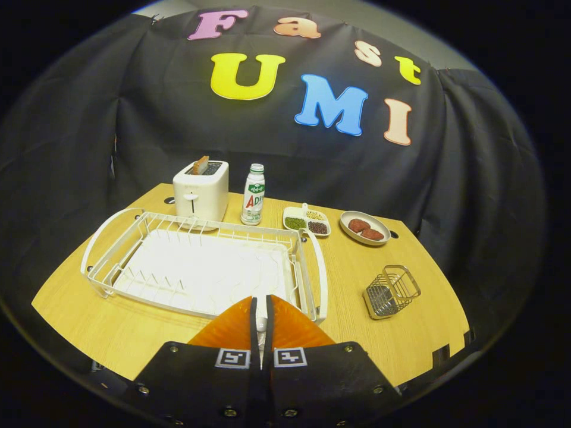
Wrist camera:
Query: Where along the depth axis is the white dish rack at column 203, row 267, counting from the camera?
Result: About 36.8 centimetres.
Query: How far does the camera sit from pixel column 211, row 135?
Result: I'd estimate 71.1 centimetres.
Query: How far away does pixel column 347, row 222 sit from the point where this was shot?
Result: Depth: 68.2 centimetres.
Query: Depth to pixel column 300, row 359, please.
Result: Looks like 5.8 centimetres.
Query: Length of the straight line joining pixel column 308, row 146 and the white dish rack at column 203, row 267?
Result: They're about 71.5 centimetres apart.
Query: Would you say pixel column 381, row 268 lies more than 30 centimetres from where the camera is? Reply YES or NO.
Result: YES.
